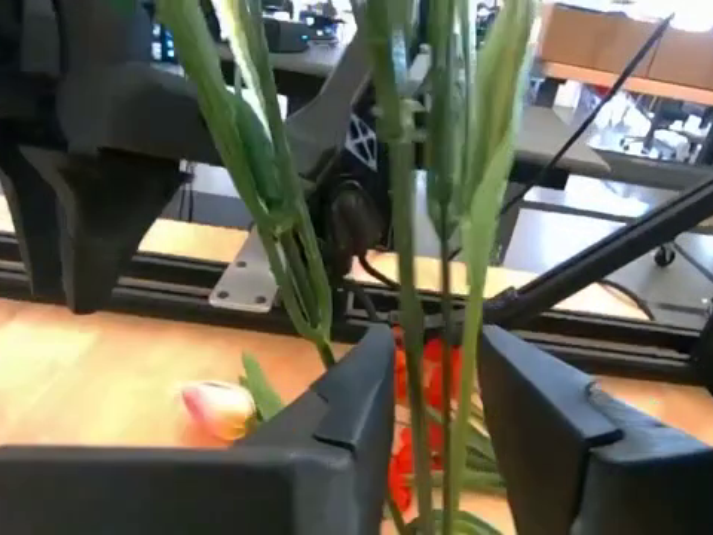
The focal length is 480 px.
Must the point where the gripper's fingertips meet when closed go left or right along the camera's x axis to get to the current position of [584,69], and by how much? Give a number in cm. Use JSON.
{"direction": "right", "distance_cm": 81.1}

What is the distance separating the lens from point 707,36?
1638mm

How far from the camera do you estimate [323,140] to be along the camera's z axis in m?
0.332

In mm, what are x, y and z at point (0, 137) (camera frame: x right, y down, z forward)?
(-156, -57, 222)

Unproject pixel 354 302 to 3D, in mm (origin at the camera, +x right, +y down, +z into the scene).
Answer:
(-1, 31, 426)

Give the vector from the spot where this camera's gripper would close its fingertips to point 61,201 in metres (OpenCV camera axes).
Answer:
(-0.135, -0.046, 0.091)

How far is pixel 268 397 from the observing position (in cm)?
32.4

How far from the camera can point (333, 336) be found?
1.346 feet

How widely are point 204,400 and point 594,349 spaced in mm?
327

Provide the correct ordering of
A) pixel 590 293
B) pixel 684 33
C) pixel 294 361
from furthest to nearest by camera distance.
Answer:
1. pixel 684 33
2. pixel 590 293
3. pixel 294 361

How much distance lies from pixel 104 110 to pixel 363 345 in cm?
12.8

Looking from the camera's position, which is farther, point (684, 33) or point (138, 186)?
point (684, 33)

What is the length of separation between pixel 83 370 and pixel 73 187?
0.674 ft

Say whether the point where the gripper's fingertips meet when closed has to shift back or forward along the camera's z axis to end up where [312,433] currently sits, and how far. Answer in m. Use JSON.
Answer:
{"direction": "back", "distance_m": 0.046}

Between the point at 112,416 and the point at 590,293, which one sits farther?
the point at 590,293

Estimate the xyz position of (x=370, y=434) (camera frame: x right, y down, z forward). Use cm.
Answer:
(0.2, 2.5, 7.2)

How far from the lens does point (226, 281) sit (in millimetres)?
435

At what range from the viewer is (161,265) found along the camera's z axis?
0.450 m

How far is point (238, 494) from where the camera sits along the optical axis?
3.7cm

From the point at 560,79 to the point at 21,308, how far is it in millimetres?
1776

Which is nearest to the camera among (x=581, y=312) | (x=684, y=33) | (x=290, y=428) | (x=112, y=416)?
(x=290, y=428)

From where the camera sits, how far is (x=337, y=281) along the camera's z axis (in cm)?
39.4

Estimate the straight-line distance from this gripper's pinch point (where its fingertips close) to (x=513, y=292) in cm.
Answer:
31.2

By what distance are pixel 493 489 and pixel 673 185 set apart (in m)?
1.996

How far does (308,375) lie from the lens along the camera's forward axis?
0.372m

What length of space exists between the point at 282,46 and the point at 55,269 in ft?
2.608

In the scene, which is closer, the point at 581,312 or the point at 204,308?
the point at 204,308
